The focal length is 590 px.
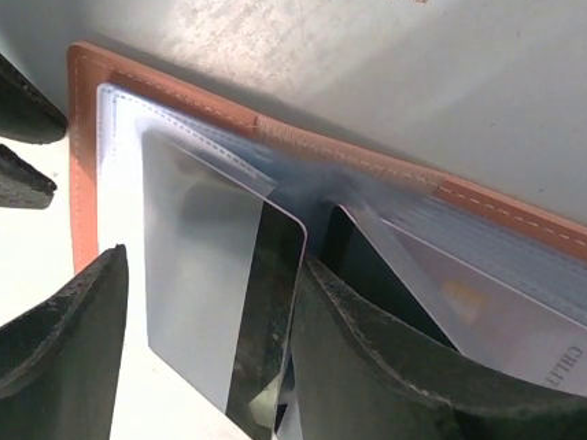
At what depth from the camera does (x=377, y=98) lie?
13.0 centimetres

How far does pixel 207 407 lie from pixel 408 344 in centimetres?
14.6

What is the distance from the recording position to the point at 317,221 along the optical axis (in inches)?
5.73

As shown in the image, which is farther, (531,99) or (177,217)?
(177,217)

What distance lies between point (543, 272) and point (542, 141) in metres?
0.030

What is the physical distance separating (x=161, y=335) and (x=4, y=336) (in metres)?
0.106

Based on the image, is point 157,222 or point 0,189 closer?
point 0,189

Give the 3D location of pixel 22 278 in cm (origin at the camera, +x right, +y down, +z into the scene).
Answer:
(-10.8, 2.4, 22.4)

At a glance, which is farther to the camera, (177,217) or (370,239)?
(177,217)

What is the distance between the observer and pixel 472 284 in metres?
0.145

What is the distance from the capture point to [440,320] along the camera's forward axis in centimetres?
14.2

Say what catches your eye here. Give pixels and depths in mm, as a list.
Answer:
- card holder (517, 224): 132 mm
- dark card (366, 276): 142 mm
- pale card (504, 324): 148 mm
- grey credit card (195, 228): 159 mm
- table (449, 15): 116 mm

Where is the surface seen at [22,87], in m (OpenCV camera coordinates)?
(-0.072, -0.035, 0.148)

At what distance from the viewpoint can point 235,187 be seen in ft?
0.476

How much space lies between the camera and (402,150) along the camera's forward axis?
0.439ft

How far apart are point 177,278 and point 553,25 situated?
0.114 meters

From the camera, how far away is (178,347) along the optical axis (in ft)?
0.611

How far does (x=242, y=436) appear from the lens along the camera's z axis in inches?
8.62
